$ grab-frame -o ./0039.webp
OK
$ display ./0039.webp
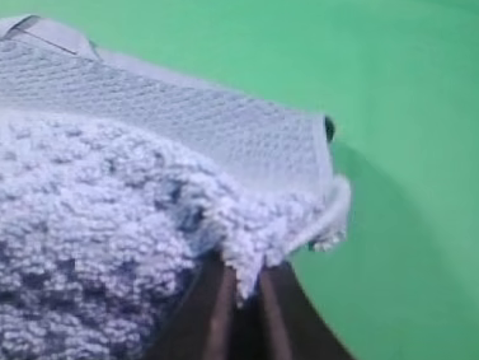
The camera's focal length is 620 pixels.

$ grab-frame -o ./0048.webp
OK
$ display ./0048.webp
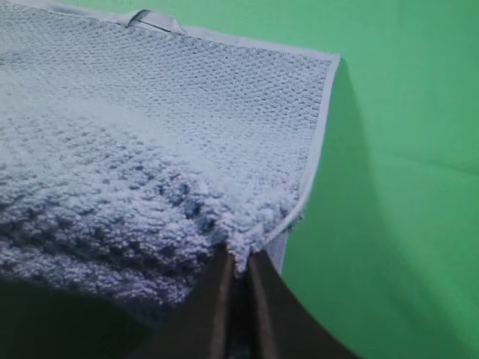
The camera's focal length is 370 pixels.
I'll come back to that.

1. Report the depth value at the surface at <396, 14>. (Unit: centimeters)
39.3
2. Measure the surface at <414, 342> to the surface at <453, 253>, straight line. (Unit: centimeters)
8.0
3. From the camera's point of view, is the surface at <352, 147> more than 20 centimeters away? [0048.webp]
Yep
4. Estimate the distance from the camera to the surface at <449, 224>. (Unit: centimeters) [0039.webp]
40.1
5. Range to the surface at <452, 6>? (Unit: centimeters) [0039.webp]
44.7
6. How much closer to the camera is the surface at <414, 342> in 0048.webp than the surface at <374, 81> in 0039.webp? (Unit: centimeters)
13.4
